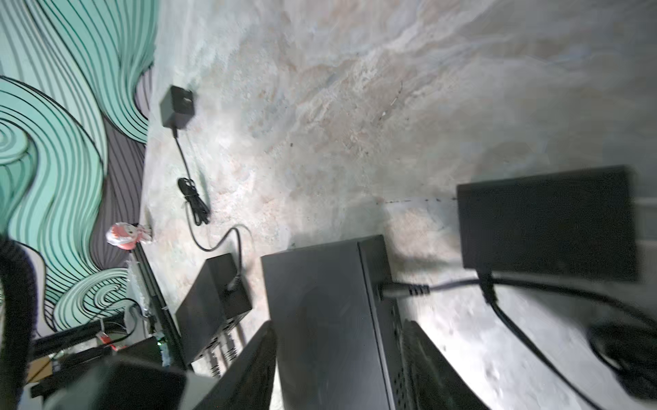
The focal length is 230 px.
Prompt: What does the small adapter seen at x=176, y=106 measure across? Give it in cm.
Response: 5.0 centimeters

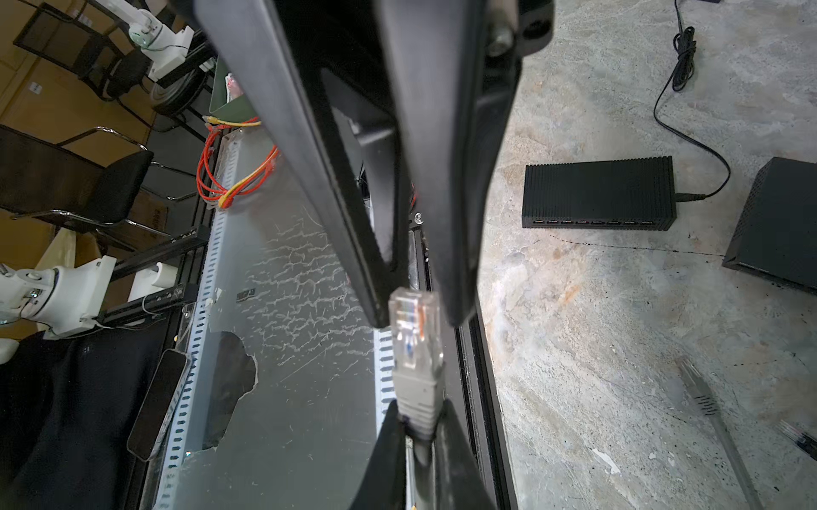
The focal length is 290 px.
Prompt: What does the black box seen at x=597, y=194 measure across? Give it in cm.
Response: 6.9 centimeters

